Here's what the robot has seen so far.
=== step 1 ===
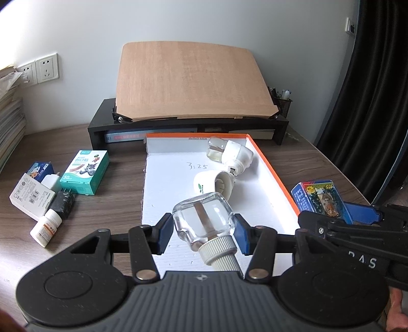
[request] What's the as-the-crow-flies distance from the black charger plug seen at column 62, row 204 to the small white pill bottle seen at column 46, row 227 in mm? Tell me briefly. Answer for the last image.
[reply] Approximately 54 millimeters.
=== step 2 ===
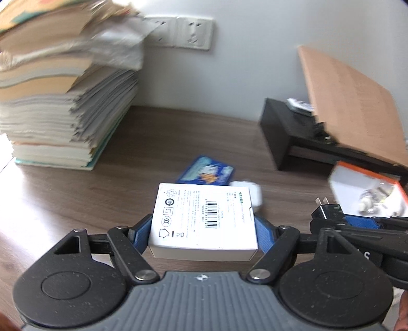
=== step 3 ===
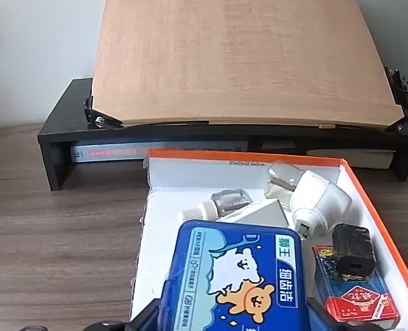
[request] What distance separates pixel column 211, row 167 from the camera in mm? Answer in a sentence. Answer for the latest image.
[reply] The depth is 392 millimeters.
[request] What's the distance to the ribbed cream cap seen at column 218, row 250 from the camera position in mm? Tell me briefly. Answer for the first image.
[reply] Approximately 115 millimeters.
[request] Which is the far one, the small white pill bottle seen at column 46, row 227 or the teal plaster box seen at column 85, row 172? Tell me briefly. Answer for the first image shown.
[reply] Probably the teal plaster box.
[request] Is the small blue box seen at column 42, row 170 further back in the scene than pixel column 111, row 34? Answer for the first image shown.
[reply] No
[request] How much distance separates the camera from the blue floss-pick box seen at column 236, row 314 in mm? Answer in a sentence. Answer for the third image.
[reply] I'd estimate 119 millimeters.
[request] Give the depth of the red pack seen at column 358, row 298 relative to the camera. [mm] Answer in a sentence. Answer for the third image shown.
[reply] The red pack seen at column 358, row 298 sits about 255 millimeters away.
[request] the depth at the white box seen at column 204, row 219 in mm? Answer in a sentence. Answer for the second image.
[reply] The camera is 132 millimeters from the white box seen at column 204, row 219.
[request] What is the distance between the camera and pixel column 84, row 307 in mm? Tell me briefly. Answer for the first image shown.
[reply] About 37 millimeters.
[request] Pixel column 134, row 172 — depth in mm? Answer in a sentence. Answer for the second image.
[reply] The camera is 292 millimeters from pixel column 134, row 172.
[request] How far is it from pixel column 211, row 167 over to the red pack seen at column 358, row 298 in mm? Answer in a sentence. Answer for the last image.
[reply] That's roughly 211 millimeters.
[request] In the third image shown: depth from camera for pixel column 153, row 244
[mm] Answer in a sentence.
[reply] I'd say 328 millimeters.
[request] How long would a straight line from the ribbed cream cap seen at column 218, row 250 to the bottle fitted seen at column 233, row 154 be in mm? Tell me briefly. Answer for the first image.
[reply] ~258 millimeters
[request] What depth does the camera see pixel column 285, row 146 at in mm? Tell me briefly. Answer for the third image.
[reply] Somewhere near 459 millimeters.
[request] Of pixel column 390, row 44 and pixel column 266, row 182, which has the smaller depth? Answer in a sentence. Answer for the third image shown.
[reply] It's pixel column 266, row 182.
